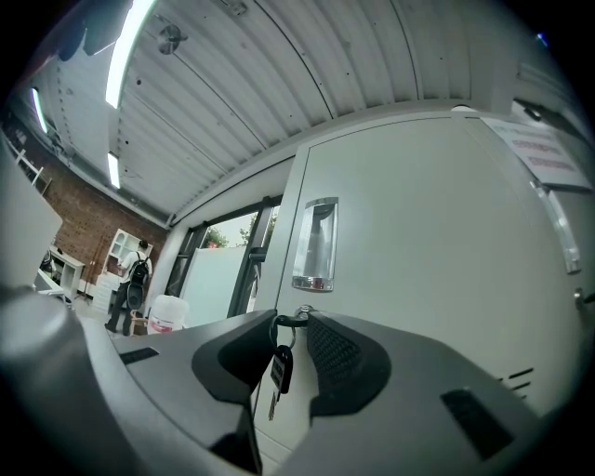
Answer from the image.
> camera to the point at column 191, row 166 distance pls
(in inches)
62.0 inches from the camera.
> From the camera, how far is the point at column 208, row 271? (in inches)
I'd estimate 68.8 inches.
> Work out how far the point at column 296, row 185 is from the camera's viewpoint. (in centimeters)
Maybe 19.8 centimeters.
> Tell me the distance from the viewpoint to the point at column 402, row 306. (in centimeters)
7.9 centimeters from the camera.
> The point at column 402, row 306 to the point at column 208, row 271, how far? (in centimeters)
Close to 211.5 centimeters.
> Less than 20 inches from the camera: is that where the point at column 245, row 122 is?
no
